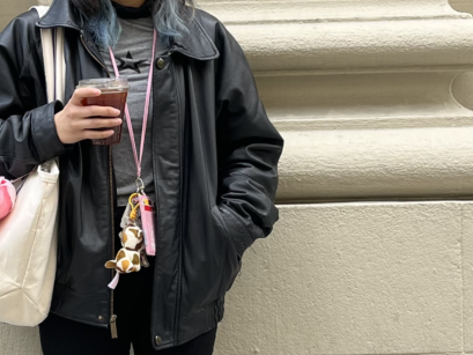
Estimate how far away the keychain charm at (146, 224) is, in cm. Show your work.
Endpoints: (144, 193), (152, 255)
True size ≈ 14.8 cm
Apparent size = √((152 - 144)² + (255 - 193)²) = 63 px
Focal length ≈ 1180 px
Distance = focal length · true size / apparent size = 1180 · 14.8 / 63 = 277.2 cm
